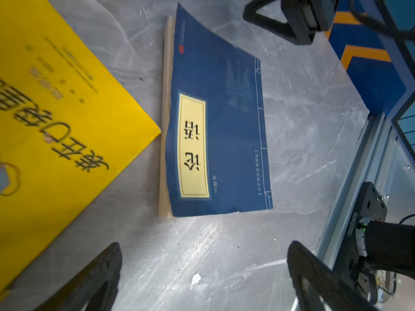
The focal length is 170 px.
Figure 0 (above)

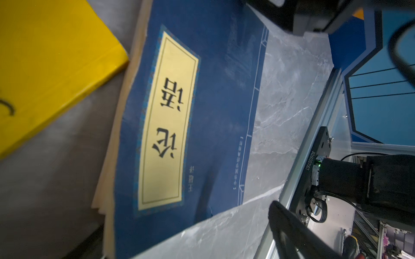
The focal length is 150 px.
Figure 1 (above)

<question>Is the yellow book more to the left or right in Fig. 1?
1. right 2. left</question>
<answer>2.</answer>
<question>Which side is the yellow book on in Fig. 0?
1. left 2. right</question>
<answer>1.</answer>
